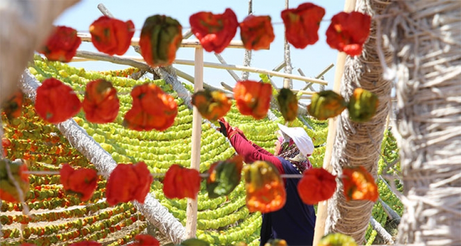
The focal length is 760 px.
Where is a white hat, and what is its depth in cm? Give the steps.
Location: (298, 138)
Edge pixels: (277, 123), (313, 151)
Span in pixels = √((313 - 277)² + (151 - 123)²) = 46 px
Physical span ≈ 29.5 cm
Depth = focal length · physical span / span in pixels = 760 · 29.5 / 46 = 487.4 cm
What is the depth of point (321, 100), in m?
3.469
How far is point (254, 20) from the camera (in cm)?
347.0
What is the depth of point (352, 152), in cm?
383.8
